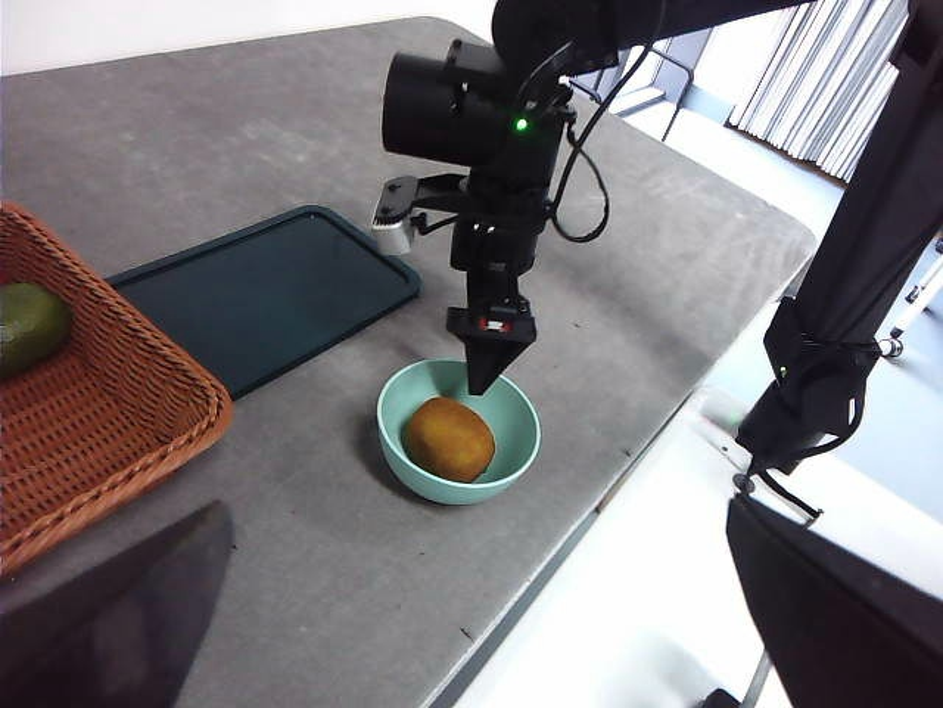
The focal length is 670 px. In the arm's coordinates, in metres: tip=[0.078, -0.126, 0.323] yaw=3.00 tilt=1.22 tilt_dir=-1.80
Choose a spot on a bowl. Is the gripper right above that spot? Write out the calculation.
Bowl: pixel (506, 409)
Spot straight below the gripper: below the image
Error right in the image ≈ 0.078 m
Error up in the image ≈ 0.295 m
Image right, in the arm's axes = (cos(yaw), sin(yaw)) = (cos(3.00), sin(3.00)) = (-0.990, 0.141)
Image up, in the arm's axes = (-sin(yaw), cos(yaw)) = (-0.141, -0.990)
Move = error right * image right + error up * image up = 0.078 * (-0.990, 0.141) + 0.295 * (-0.141, -0.990) = (-0.119, -0.281) m
Target = tip + move = (0.078, -0.126) + (-0.119, -0.281) = (-0.041, -0.407) m
Distance to move = sqrt((-0.119)^2 + (-0.281)^2) = 0.305 m
Lined up (within 0.02 m)? 0.305 >= 0.02, so no
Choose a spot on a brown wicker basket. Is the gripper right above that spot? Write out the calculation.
Brown wicker basket: pixel (99, 421)
Spot straight below the gripper: below the image
Error right in the image ≈ -0.205 m
Error up in the image ≈ 0.245 m
Image right, in the arm's axes = (cos(yaw), sin(yaw)) = (cos(3.00), sin(3.00)) = (-0.990, 0.141)
Image up, in the arm's axes = (-sin(yaw), cos(yaw)) = (-0.141, -0.990)
Move = error right * image right + error up * image up = -0.205 * (-0.990, 0.141) + 0.245 * (-0.141, -0.990) = (0.168, -0.271) m
Target = tip + move = (0.078, -0.126) + (0.168, -0.271) = (0.246, -0.397) m
Distance to move = sqrt(0.168^2 + (-0.271)^2) = 0.319 m
Lined up (within 0.02 m)? 0.319 >= 0.02, so no
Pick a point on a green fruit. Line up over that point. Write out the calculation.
Green fruit: pixel (34, 316)
Spot straight below the gripper: below the image
Error right in the image ≈ -0.255 m
Error up in the image ≈ 0.285 m
Image right, in the arm's axes = (cos(yaw), sin(yaw)) = (cos(3.00), sin(3.00)) = (-0.990, 0.141)
Image up, in the arm's axes = (-sin(yaw), cos(yaw)) = (-0.141, -0.990)
Move = error right * image right + error up * image up = -0.255 * (-0.990, 0.141) + 0.285 * (-0.141, -0.990) = (0.212, -0.318) m
Target = tip + move = (0.078, -0.126) + (0.212, -0.318) = (0.290, -0.444) m
Distance to move = sqrt(0.212^2 + (-0.318)^2) = 0.382 m
Lined up before moving (within 0.02 m)? 0.382 >= 0.02, so no
